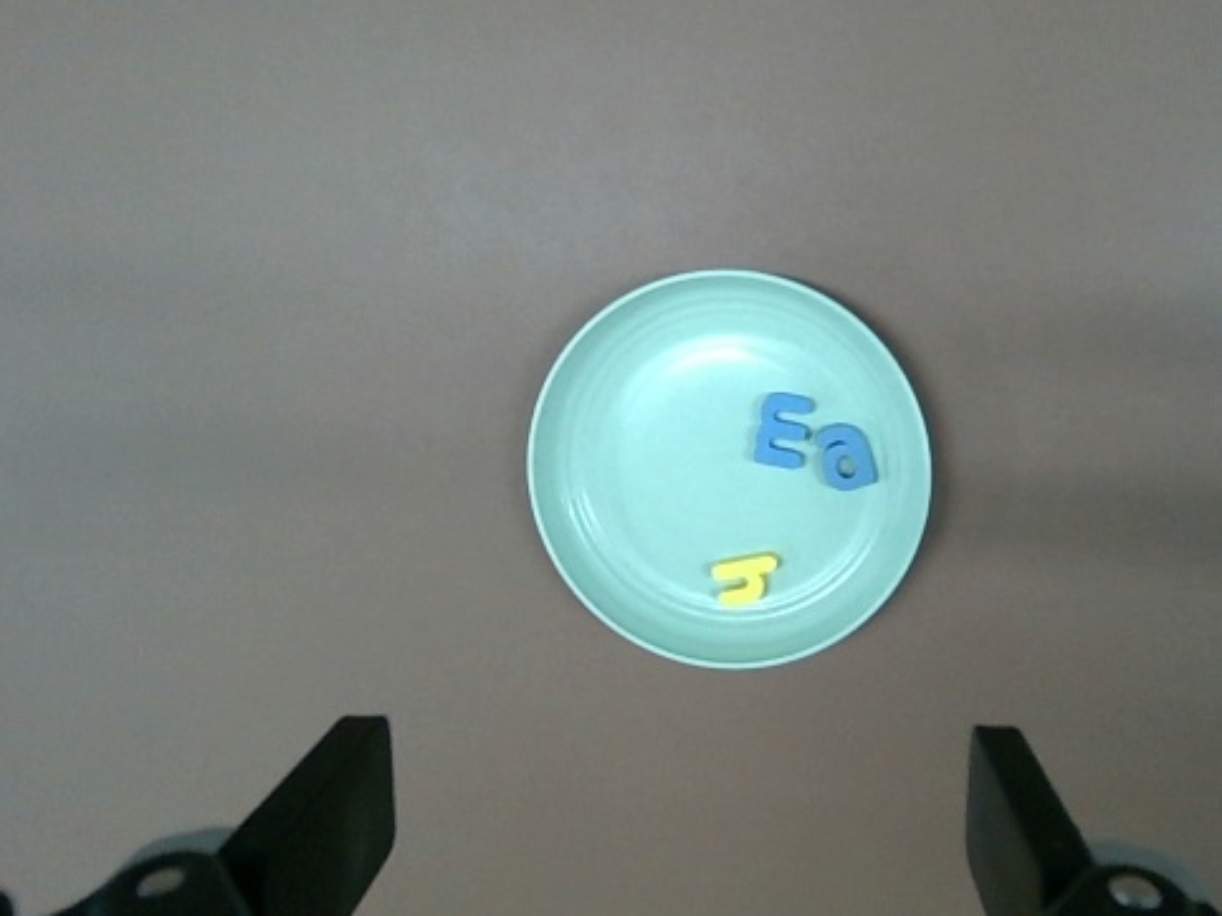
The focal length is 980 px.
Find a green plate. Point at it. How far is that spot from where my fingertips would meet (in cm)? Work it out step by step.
Where the fingertips would meet: at (682, 773), depth: about 16.4 cm
Green plate: at (648, 487), depth: about 51.0 cm
Ahead = object depth - fingertip depth = 51.0 - 16.4 = 34.6 cm
Right of the fingertips: about -3.9 cm
Down from the fingertips: about -1.9 cm
Distance = sqrt(ahead^2 + right^2 + down^2) = sqrt(34.6^2 + (-3.9)^2 + (-1.9)^2) = 34.9 cm
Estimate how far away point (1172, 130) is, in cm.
45.6
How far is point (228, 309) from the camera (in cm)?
53.2
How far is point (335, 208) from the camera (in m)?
0.515
